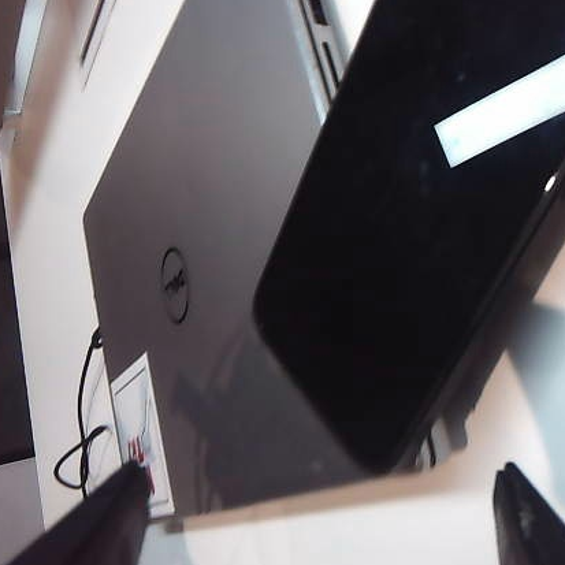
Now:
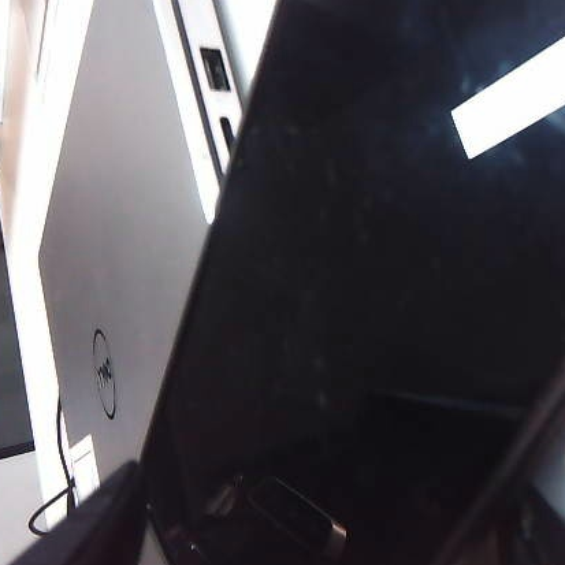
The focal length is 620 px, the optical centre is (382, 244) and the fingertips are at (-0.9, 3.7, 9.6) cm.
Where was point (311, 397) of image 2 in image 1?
[416, 191]
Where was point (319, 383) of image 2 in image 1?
[423, 180]
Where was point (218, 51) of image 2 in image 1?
out of view
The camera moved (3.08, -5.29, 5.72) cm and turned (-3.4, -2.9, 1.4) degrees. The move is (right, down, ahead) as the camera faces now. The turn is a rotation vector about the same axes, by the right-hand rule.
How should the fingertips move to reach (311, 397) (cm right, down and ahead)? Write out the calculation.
Same point in image 1: (416, 191)
Lens distortion: small
With the camera's turn undone = (416, 191) rotated by (3.4, 2.9, -1.4) degrees = (446, 152)
Parallax in y = 152 - 397 = -245 px
Pixels from centre = 152 - 244 = -92 px
Depth = (focal length · move down - pixels from centre · move ahead) / parallax = (620 · (-5.29) - (-92) · 5.72) / (-245) = (-3279.8 - (-526.24)) / (-245) = -2753.56 / (-245) = 11.2 cm
Right of the camera = (x - centre x) · depth / focal length = (311 - 382) · 11.2 / 620 = -1.3 cm
Down from the camera = (y - centre y) · depth / focal length = (397 - 244) · 11.2 / 620 = 2.8 cm
Offset = (right, down, depth) - fingertips = (-1.3, 2.8, 11.2) - (-0.9, 3.7, 9.6) = (-0.4, -0.9, 1.6) cm
Would the fingertips close on that exact spot? no
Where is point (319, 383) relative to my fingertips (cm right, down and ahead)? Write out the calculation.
Same point in image 1: (423, 180)
Lens distortion: small
With the camera's turn undone = (423, 180) rotated by (3.4, 2.9, -1.4) degrees = (453, 141)
Parallax in y = 141 - 383 = -242 px
Pixels from centre = 141 - 244 = -103 px
Depth = (focal length · move down - pixels from centre · move ahead) / parallax = (620 · (-5.29) - (-103) · 5.72) / (-242) = (-3279.8 - (-589.16)) / (-242) = -2690.64 / (-242) = 11.1 cm
Right of the camera = (x - centre x) · depth / focal length = (319 - 382) · 11.1 / 620 = -1.1 cm
Down from the camera = (y - centre y) · depth / focal length = (383 - 244) · 11.1 / 620 = 2.5 cm
Offset = (right, down, depth) - fingertips = (-1.1, 2.5, 11.1) - (-0.9, 3.7, 9.6) = (-0.2, -1.2, 1.5) cm
Would the fingertips close on that exact spot? no
